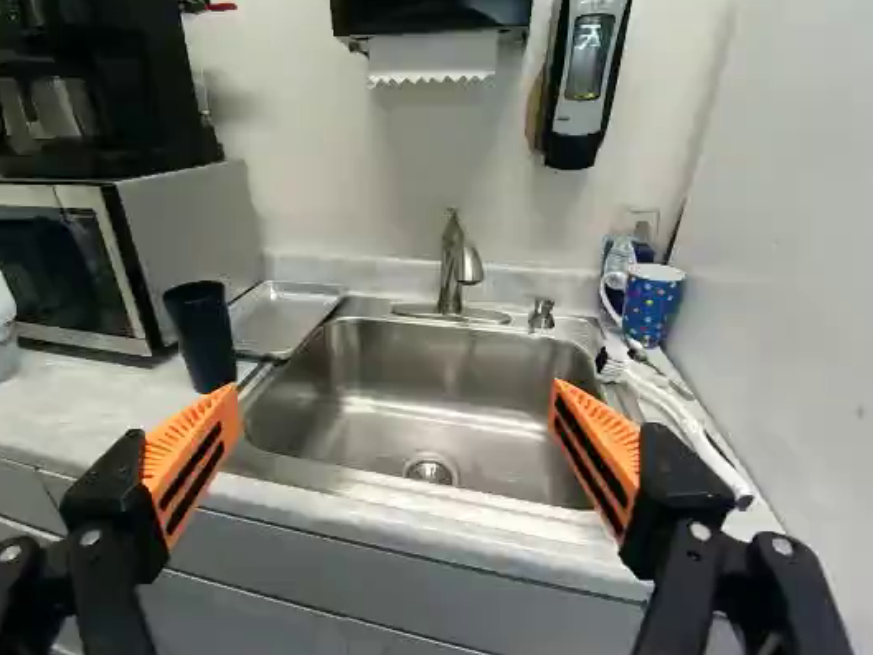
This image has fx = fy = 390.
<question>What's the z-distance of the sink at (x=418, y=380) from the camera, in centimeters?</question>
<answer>The depth is 89 centimeters.</answer>
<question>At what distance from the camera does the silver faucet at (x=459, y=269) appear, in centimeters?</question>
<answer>The silver faucet at (x=459, y=269) sits about 78 centimeters away.</answer>
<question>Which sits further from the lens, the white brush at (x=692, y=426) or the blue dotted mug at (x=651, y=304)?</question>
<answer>The blue dotted mug is deeper.</answer>
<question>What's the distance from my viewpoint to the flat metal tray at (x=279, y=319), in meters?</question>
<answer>Its depth is about 0.87 meters.</answer>
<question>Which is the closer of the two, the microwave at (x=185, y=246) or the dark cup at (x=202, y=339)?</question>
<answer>The dark cup is closer to the camera.</answer>
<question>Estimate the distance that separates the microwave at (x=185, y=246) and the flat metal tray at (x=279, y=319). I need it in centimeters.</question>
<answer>I'd say 24 centimeters.</answer>
